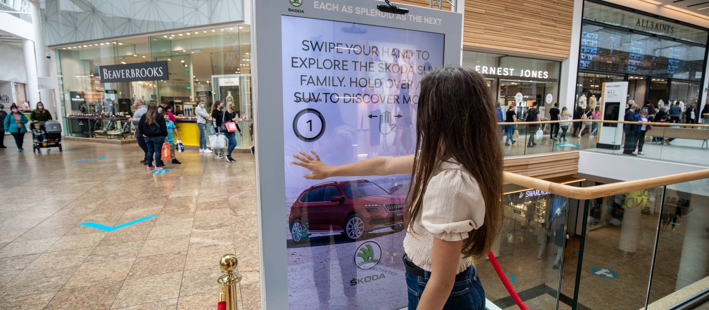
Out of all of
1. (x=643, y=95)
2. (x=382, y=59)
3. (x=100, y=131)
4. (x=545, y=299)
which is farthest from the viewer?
(x=643, y=95)

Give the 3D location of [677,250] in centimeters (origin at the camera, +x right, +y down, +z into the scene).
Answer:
(308, 91, 324)

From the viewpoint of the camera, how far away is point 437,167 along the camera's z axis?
949mm

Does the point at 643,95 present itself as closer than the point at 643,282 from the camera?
No

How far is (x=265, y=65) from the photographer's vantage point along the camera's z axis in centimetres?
152

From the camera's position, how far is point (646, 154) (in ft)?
28.4

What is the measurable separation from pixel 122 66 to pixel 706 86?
93.3 feet

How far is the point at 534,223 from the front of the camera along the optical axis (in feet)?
8.05

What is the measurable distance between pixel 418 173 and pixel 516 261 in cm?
229

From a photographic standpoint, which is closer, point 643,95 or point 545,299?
point 545,299

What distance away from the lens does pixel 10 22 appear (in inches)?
713

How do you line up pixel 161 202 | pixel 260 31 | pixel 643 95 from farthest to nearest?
pixel 643 95, pixel 161 202, pixel 260 31

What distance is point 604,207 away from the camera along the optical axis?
2107mm

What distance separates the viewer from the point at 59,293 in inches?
107

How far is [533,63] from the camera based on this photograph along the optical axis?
41.4ft

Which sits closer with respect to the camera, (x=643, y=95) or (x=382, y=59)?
(x=382, y=59)

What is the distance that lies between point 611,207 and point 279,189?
211 cm

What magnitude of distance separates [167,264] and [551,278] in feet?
10.5

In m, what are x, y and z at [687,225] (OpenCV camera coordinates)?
(3.19, 0.67, 3.26)

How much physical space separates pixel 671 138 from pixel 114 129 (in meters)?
17.8

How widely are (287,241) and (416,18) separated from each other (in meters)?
1.38

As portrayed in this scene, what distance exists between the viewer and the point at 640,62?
1580 cm

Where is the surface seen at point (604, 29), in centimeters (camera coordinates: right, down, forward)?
(1023, -515, 1393)
